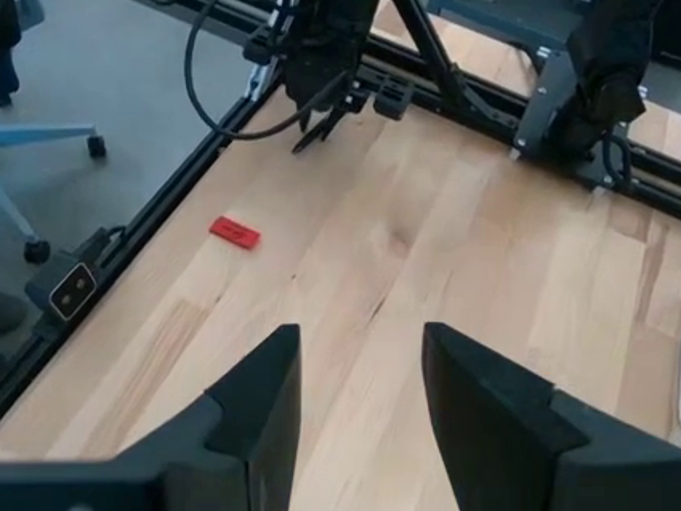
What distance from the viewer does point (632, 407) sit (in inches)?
19.50

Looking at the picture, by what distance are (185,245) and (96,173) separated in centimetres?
118.0

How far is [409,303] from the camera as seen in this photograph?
52.2 cm

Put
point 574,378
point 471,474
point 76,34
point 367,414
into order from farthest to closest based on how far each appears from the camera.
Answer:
point 76,34 > point 574,378 > point 367,414 > point 471,474

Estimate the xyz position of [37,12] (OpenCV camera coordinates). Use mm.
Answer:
(-722, -580, 1206)

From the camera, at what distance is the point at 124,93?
1712 mm

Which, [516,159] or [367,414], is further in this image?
[516,159]

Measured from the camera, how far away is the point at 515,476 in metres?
0.073

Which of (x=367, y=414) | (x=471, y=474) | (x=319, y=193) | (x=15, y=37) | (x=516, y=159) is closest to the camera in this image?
(x=471, y=474)

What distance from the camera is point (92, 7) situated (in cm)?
193.4

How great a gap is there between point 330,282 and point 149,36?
1742 millimetres

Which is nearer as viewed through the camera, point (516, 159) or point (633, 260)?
point (633, 260)

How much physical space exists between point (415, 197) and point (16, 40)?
903mm

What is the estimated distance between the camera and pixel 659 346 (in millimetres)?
535

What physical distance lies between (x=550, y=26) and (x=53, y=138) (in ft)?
5.889

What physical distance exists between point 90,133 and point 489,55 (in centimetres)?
123.5

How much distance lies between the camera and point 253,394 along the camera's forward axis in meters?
0.073

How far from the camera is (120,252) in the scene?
0.503 metres

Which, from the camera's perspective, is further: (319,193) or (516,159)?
(516,159)

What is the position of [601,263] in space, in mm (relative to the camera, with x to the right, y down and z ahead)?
(287, 9, 581)

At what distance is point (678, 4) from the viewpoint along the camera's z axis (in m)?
1.975

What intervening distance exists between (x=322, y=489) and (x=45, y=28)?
204.5 centimetres

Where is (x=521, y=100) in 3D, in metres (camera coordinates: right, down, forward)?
(0.233, -0.201, 0.680)
